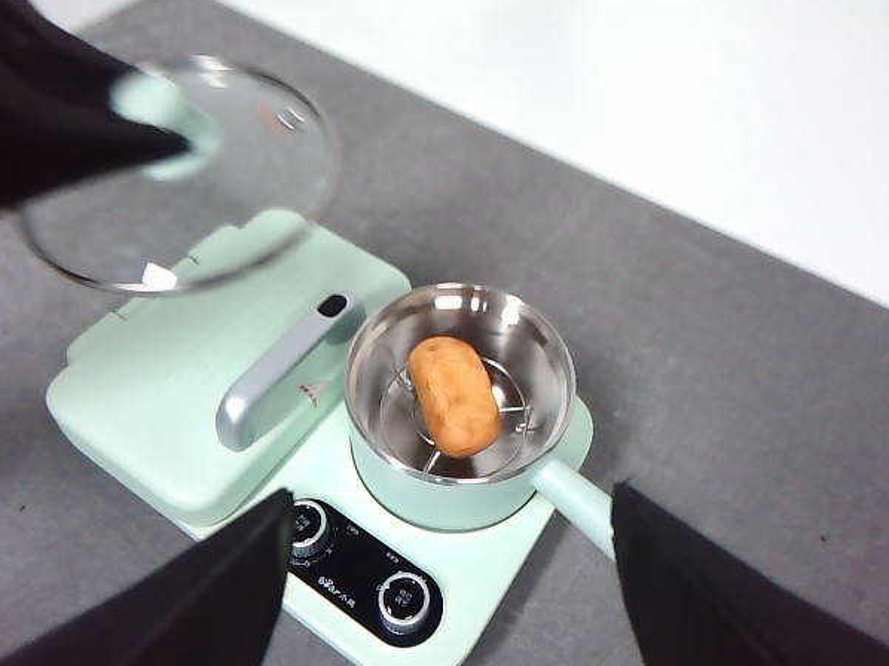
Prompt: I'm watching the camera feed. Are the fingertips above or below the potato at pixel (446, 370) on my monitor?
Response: below

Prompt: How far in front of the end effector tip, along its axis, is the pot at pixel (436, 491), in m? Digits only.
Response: 0.252

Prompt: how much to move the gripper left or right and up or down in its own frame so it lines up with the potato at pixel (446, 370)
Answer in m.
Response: left: 0.003, down: 0.107

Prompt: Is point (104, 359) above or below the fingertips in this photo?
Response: above

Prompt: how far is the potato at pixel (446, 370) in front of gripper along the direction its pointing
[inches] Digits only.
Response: 12.3

